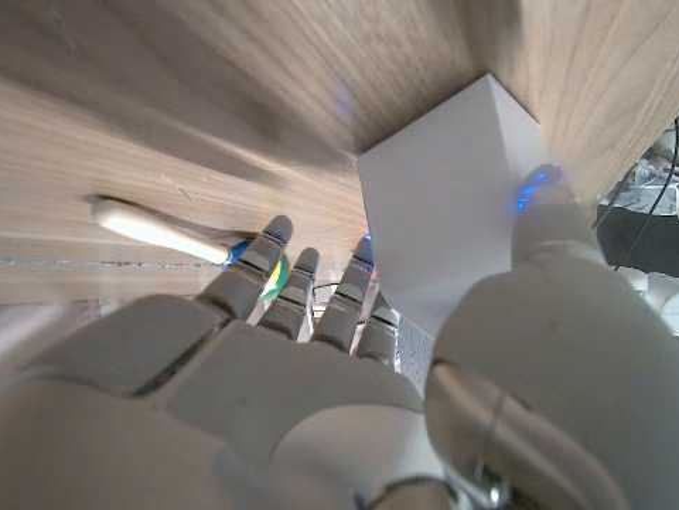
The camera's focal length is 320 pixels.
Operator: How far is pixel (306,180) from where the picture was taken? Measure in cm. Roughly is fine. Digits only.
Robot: 21
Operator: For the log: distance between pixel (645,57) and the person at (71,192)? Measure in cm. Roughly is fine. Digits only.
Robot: Person not visible.
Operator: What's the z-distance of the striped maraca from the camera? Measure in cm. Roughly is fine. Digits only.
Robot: 21
